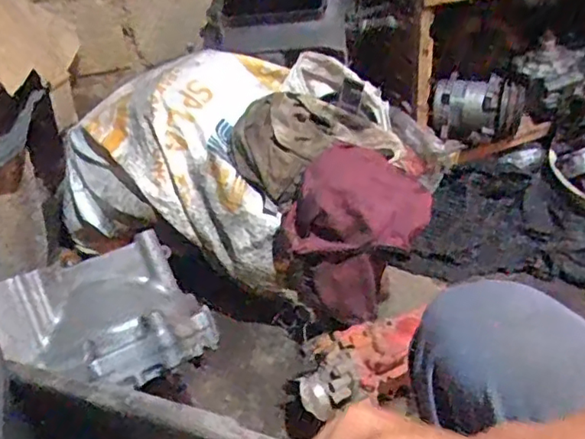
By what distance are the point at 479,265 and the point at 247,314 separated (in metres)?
0.446

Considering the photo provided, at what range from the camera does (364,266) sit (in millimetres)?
910

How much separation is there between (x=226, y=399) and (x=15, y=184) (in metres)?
0.577

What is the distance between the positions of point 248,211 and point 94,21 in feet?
2.319

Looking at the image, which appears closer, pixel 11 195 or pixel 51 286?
pixel 51 286

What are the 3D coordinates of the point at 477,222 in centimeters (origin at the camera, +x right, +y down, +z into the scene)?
(36.3, 0.7, 115.3)

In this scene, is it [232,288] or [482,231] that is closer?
[232,288]

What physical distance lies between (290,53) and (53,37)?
1.724 ft

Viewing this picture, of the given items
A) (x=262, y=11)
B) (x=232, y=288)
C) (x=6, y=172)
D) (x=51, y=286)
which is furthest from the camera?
(x=262, y=11)

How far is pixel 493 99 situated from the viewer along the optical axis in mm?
1182

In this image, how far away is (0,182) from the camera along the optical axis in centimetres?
110.6

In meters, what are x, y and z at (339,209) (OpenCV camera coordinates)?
(0.071, -0.016, 0.888)

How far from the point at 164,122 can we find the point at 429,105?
1.966 feet

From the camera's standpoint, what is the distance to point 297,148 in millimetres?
945

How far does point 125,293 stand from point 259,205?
30.8cm

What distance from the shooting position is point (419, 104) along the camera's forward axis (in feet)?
4.181

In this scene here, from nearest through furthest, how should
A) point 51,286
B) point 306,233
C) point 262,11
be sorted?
1. point 51,286
2. point 306,233
3. point 262,11

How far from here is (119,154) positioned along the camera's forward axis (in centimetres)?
102.1

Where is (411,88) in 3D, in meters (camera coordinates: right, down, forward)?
(0.254, -0.279, 1.252)

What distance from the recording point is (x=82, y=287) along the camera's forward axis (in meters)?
0.680

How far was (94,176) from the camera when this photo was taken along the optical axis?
1063mm

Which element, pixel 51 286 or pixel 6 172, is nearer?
pixel 51 286

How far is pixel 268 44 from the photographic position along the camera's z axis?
129.4cm
